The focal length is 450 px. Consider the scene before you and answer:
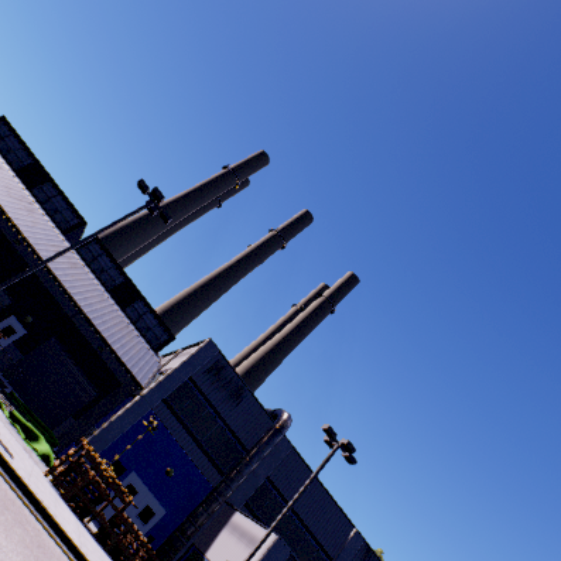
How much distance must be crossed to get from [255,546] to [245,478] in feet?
23.7

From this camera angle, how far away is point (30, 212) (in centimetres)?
3282

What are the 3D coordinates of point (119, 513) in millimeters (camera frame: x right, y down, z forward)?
(-6223, 9101, 20524)

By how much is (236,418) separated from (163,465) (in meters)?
4.77

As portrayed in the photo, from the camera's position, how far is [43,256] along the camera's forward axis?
29.5 m

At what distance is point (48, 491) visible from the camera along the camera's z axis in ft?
59.6

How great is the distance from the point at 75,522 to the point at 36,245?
56.8ft

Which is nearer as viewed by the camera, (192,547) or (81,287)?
(192,547)

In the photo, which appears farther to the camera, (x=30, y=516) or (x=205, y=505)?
(x=205, y=505)

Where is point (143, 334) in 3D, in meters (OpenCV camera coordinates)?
(-10.86, 4.01, 39.61)

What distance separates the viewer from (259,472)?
99.6 feet

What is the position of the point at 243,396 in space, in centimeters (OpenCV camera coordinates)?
(-212, 722, 3107)

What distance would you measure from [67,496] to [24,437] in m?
5.02

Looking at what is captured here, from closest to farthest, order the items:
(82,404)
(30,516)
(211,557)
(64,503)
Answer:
(30,516) < (64,503) < (211,557) < (82,404)

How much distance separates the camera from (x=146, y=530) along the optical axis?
27.8m

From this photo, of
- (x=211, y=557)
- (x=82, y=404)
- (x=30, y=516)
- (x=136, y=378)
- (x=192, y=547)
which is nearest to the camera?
(x=30, y=516)

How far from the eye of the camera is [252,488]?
3004 centimetres

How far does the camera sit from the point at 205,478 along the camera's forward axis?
2933 centimetres

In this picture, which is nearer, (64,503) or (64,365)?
(64,503)

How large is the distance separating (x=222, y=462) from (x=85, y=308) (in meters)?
12.7

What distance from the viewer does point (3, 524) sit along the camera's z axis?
453 inches

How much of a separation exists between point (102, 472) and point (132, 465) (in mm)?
7642

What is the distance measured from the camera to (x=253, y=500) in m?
30.3
